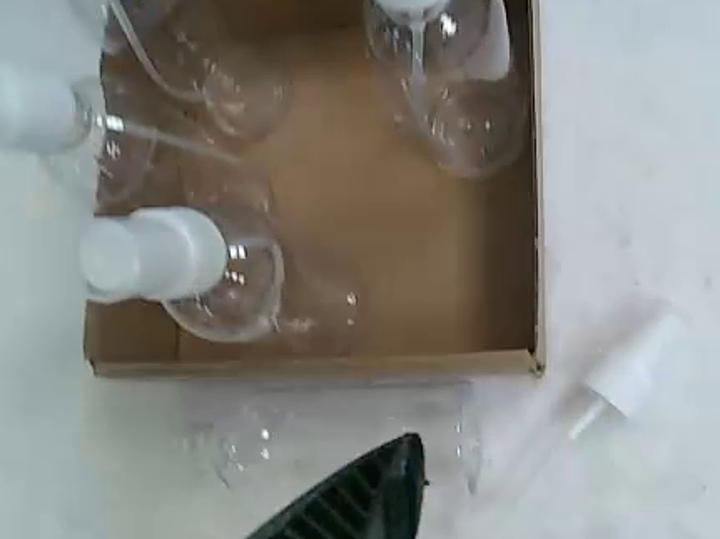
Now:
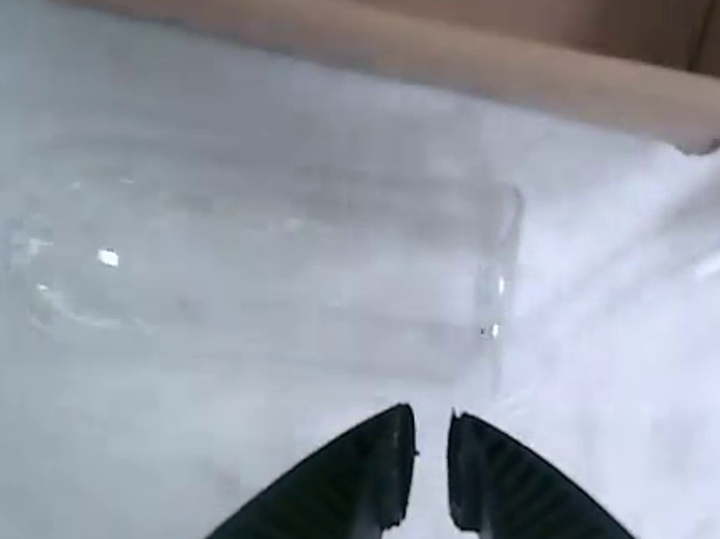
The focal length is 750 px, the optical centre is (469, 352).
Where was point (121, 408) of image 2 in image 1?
out of view
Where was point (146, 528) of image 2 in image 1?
out of view
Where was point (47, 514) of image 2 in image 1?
out of view
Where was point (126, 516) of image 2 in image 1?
out of view
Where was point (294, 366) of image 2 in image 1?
hidden
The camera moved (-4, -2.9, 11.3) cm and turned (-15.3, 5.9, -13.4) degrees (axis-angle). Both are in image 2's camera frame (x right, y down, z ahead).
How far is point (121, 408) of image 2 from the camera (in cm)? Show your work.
Match in image 1: out of view, so can't triangulate
Estimated depth ≈ 17.8 cm
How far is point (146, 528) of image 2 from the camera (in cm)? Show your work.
Match in image 1: out of view, so can't triangulate
Estimated depth ≈ 18.3 cm
